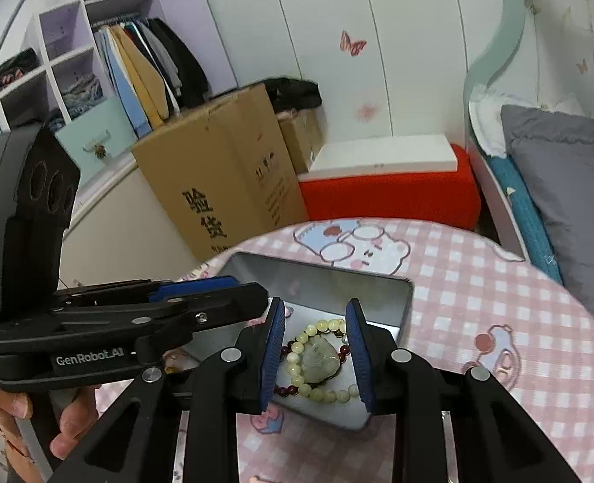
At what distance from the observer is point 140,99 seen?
2.729 ft

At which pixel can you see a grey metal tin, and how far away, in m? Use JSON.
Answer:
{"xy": [383, 293], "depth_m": 0.166}

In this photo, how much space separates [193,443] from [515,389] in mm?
201

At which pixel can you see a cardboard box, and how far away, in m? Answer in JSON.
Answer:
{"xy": [228, 179], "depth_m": 0.759}

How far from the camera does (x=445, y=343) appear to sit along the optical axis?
0.553 feet

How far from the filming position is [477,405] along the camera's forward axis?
49 mm

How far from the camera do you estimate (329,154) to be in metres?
1.21

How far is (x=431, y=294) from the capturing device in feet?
0.66

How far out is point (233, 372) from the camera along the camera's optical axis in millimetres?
74

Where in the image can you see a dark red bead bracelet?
(290, 390)

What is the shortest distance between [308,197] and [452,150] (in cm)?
71.8

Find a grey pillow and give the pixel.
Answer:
(593, 201)

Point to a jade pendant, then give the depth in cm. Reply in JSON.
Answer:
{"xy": [321, 360], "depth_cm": 18.0}

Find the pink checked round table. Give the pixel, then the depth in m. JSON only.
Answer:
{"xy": [507, 287], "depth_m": 0.177}

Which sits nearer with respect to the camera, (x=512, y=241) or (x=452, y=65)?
(x=512, y=241)

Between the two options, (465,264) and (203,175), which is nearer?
(465,264)

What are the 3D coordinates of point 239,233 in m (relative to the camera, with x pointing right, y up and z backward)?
(-0.201, 0.029, -0.921)

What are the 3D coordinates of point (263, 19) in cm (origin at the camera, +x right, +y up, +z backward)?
(-18.2, 104.9, -92.8)

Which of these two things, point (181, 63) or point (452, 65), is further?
point (181, 63)

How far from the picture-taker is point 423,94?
99.2cm

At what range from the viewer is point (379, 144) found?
115.4cm

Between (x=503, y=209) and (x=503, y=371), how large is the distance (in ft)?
2.47

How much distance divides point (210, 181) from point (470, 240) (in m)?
0.74
